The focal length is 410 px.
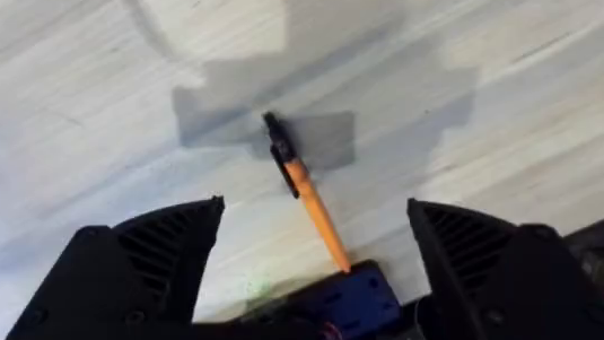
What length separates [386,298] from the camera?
0.35 meters

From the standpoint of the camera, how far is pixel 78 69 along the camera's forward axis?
0.768 feet

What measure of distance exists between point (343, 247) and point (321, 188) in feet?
0.20

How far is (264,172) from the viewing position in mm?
283

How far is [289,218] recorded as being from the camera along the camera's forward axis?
0.31 m

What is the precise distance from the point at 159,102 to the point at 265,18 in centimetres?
8.1

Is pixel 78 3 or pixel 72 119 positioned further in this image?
pixel 72 119

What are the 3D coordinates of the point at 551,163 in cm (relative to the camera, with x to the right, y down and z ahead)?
(19.1, -0.5, 31.2)

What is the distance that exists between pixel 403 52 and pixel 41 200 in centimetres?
25.1

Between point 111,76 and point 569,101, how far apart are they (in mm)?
301

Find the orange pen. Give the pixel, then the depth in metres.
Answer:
(308, 195), 0.288 metres

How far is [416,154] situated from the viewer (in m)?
0.29

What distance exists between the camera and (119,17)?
0.22m

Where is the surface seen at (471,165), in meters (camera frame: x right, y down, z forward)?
(0.125, -0.003, 0.303)

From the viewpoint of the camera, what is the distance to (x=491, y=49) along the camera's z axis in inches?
10.24

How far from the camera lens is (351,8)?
23.7 centimetres

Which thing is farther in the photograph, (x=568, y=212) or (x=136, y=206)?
(x=568, y=212)

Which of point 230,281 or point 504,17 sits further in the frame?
point 230,281
